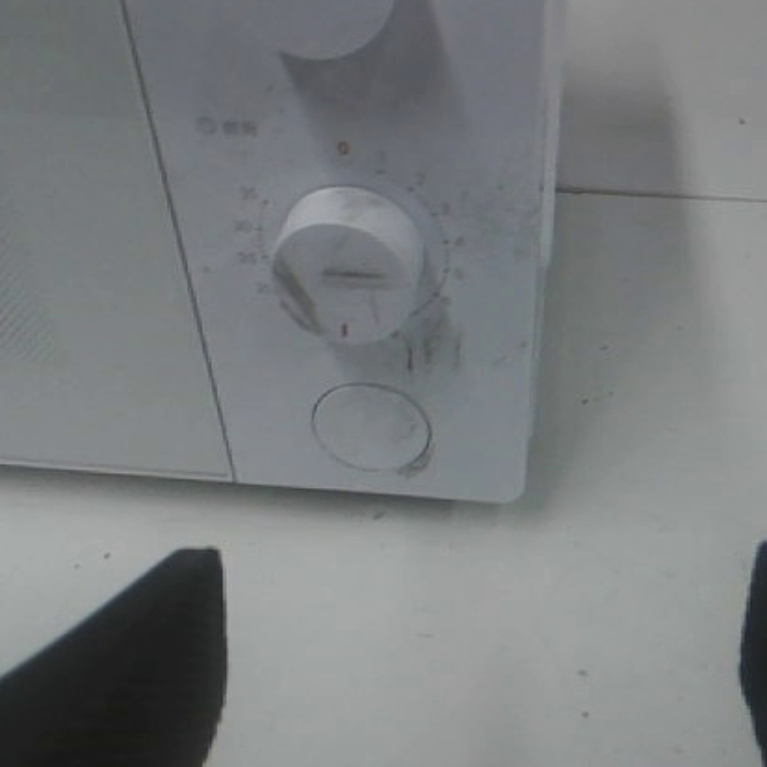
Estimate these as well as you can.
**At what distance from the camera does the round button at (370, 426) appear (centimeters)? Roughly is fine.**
Roughly 28 cm.

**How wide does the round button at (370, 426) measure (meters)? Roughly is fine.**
My estimate is 0.04 m.

